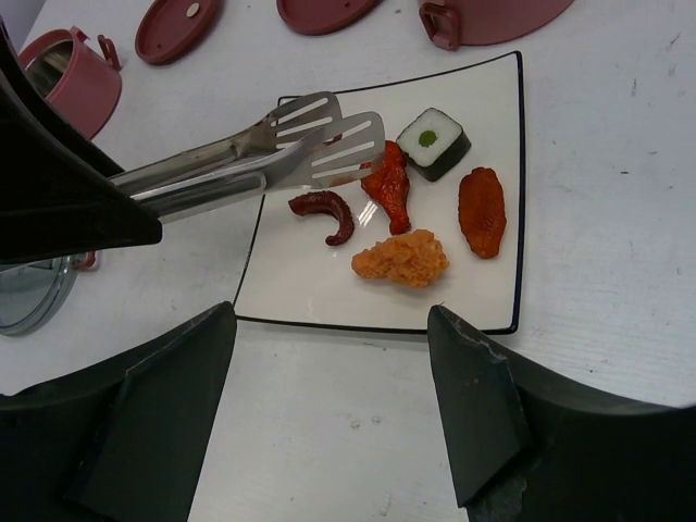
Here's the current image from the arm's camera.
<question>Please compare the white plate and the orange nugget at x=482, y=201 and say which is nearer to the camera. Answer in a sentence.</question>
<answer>Of the white plate and the orange nugget at x=482, y=201, the camera is closer to the orange nugget.</answer>
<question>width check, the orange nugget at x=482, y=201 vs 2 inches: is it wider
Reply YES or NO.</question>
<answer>NO.</answer>
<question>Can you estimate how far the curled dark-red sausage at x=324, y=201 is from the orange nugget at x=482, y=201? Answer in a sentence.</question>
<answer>The vector from the orange nugget at x=482, y=201 to the curled dark-red sausage at x=324, y=201 has a length of 4.9 inches.</answer>
